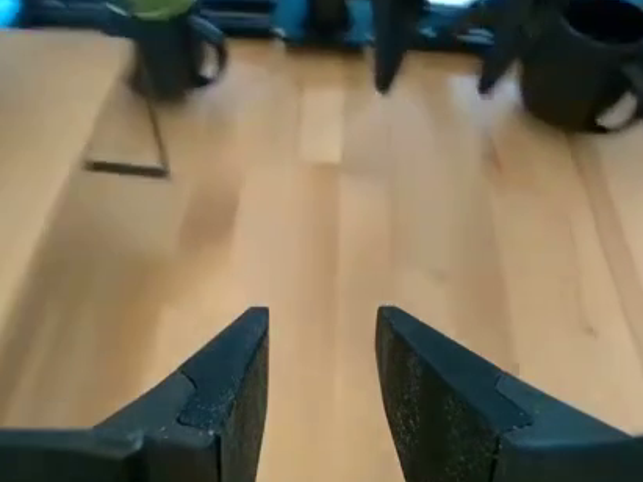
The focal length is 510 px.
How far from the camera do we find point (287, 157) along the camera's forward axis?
50.5 centimetres

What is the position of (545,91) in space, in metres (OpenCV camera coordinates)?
(0.226, -0.152, 0.534)

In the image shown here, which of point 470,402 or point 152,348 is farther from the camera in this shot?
point 152,348

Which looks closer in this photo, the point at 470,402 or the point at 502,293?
the point at 470,402

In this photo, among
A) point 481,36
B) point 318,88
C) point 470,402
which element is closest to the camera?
point 470,402

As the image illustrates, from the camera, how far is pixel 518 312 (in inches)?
16.95

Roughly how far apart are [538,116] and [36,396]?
54.6 cm

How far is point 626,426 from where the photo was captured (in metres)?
0.386

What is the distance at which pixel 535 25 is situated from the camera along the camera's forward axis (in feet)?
0.863

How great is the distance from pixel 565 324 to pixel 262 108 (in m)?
0.354

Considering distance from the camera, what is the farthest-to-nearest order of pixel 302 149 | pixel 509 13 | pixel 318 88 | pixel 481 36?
pixel 481 36 > pixel 318 88 > pixel 302 149 > pixel 509 13

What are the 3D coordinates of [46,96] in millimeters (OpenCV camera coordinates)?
(-182, -96, 318)

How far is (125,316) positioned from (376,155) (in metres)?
0.285

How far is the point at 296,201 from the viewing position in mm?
475

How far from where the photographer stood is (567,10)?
51.0cm

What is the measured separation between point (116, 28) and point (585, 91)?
0.451 m

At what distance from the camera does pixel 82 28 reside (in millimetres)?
585

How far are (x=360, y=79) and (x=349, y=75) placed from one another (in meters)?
0.013

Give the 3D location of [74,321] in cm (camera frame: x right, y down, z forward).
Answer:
(-19.8, 6.4, 38.7)

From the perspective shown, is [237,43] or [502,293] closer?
[502,293]

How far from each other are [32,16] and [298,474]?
0.602m

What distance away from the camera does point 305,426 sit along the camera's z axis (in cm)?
36.2

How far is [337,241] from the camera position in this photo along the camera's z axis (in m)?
0.454
